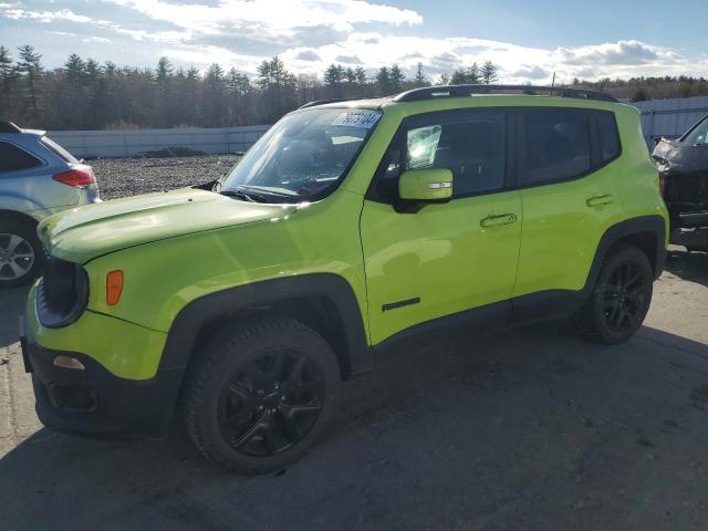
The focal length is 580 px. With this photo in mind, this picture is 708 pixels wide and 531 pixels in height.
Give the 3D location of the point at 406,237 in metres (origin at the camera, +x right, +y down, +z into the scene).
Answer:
(0.28, -0.15, 3.10)

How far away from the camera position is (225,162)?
26.8 m

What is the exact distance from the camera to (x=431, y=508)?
2.65m

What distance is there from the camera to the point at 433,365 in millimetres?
4254

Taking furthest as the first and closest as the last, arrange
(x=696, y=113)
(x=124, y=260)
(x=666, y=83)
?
(x=666, y=83)
(x=696, y=113)
(x=124, y=260)

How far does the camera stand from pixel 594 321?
4344mm

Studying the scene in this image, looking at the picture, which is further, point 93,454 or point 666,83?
point 666,83

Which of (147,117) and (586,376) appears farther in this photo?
(147,117)

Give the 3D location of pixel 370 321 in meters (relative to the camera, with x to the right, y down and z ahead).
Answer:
(0.09, 0.30, 3.06)

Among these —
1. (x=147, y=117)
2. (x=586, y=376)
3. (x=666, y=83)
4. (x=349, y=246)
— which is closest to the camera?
(x=349, y=246)

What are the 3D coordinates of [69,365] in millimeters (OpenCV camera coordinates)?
(-1255, 441, 2535)

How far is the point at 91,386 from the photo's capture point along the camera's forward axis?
2.51 m

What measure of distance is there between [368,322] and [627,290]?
8.17 ft

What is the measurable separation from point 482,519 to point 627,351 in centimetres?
248

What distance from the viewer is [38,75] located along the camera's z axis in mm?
66188

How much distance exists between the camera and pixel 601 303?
14.2ft

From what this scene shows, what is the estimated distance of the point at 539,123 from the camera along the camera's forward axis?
3.82 metres

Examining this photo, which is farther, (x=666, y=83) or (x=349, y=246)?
(x=666, y=83)

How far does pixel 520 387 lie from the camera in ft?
12.7

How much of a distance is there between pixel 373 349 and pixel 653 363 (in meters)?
2.39

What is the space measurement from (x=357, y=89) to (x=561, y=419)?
69396mm

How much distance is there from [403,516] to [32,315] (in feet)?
6.85

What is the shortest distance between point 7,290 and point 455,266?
17.4 feet
